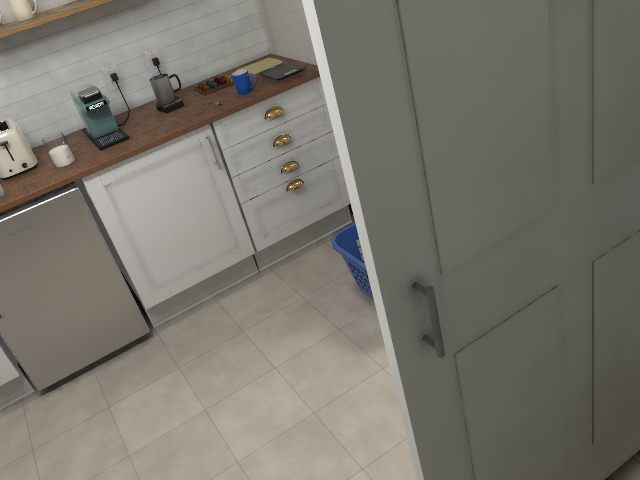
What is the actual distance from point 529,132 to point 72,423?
227.8 cm

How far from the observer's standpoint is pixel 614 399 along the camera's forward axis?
1.666m

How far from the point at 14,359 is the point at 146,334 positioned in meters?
0.585

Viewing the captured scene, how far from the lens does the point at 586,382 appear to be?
1562 mm

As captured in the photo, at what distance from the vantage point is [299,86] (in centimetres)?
290.4

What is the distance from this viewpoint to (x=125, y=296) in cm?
281.1

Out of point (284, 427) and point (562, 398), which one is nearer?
point (562, 398)

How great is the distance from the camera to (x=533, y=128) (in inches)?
43.93

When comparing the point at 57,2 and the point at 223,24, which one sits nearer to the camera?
the point at 57,2

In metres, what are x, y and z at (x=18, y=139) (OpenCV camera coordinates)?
(-1.277, -0.426, 2.596)

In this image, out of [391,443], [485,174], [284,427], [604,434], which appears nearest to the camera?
[485,174]

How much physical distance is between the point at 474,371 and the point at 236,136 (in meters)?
1.856

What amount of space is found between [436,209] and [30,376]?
231.7 centimetres

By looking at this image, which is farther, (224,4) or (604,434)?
(224,4)

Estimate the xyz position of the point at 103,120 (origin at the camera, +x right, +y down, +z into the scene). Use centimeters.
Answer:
(-97.0, -53.5, 274.7)

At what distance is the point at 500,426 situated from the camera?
1.420 m

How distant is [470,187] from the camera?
1087mm

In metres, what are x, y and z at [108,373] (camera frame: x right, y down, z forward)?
(-0.974, 0.615, 2.822)

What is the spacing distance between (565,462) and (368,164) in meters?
1.166

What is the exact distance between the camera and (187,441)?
92.91 inches

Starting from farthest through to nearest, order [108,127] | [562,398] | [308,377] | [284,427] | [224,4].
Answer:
[224,4] → [108,127] → [308,377] → [284,427] → [562,398]

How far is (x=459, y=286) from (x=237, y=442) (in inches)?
56.26

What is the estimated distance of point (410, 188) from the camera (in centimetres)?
102.1
